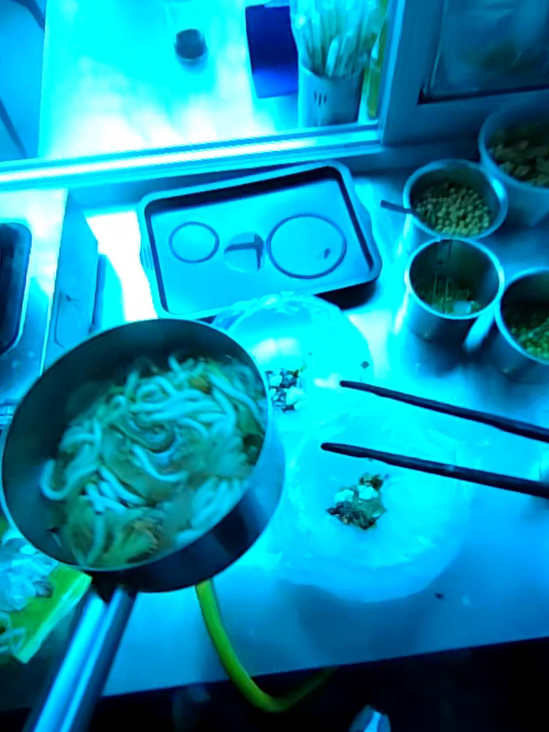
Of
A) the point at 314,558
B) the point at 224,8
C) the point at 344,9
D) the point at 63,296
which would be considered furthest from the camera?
the point at 224,8

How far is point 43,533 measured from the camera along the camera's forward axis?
0.37 meters

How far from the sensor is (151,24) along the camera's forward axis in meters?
1.13

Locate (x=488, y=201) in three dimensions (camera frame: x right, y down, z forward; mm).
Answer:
(300, -228, 737)

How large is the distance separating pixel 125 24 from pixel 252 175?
574mm

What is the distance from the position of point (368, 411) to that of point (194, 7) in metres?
0.88

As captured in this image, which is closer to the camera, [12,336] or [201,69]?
[12,336]

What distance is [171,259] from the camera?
74.9cm

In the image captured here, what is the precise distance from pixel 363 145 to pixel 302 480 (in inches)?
21.23

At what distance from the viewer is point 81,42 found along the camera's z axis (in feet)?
3.64

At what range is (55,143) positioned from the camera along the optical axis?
0.90 meters

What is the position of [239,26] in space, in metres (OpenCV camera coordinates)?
(-0.066, -0.634, 1.030)

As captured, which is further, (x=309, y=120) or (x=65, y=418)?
(x=309, y=120)

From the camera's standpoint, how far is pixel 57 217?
674 millimetres

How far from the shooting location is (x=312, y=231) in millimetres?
781

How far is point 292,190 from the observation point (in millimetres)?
818

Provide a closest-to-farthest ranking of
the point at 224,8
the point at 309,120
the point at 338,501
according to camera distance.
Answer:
the point at 338,501 → the point at 309,120 → the point at 224,8

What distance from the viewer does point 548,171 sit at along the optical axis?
757 millimetres

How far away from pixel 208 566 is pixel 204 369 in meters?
0.14

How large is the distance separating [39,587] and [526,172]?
0.83 metres

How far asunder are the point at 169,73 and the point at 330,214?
535 millimetres

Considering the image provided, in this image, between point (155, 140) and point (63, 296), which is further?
point (155, 140)

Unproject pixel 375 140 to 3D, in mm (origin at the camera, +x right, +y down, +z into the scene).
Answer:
(153, -339, 809)
